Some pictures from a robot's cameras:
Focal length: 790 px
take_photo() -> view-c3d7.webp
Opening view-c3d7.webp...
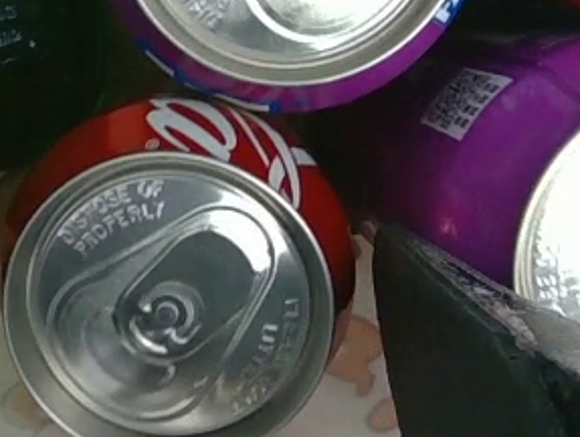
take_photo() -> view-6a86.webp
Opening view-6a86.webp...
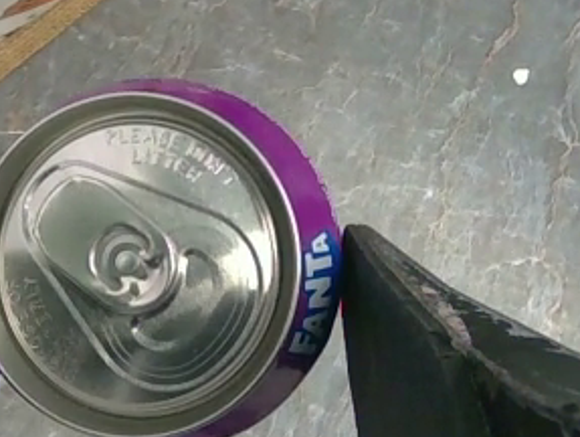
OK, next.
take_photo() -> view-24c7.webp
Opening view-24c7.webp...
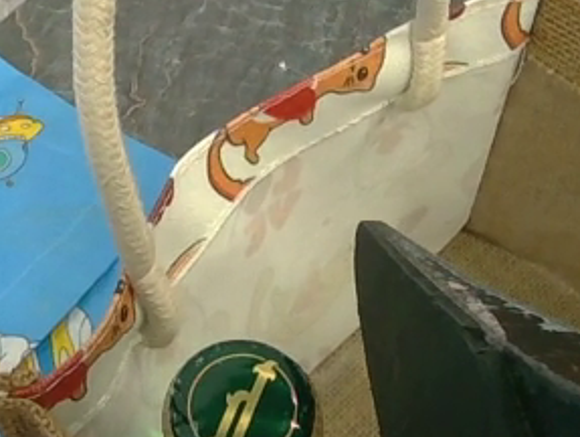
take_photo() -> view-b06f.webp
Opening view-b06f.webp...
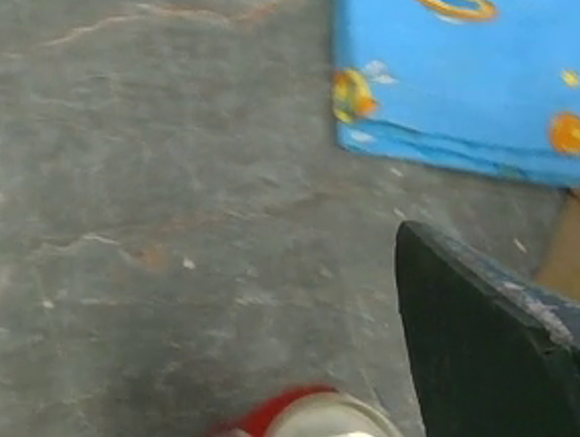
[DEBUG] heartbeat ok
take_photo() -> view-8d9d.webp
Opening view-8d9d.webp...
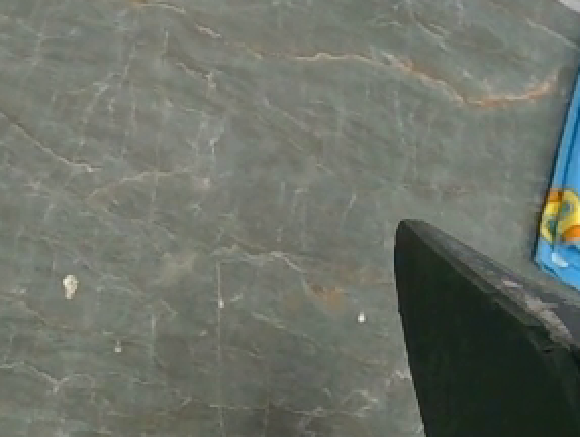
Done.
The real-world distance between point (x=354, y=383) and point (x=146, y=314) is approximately 10.6 centimeters.
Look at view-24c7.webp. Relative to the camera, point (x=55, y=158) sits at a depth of 38.3 centimeters.
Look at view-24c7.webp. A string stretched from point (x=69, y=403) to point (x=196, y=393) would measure 5.7 centimeters.
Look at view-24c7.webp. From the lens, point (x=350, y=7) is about 45.5 centimeters away.
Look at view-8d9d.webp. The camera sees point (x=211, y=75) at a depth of 40.7 centimeters.
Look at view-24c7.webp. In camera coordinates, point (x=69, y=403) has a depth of 18.1 centimeters.
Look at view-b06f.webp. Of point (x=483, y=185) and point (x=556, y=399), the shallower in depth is point (x=556, y=399).
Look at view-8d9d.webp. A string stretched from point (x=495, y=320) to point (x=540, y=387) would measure 1.4 centimeters.
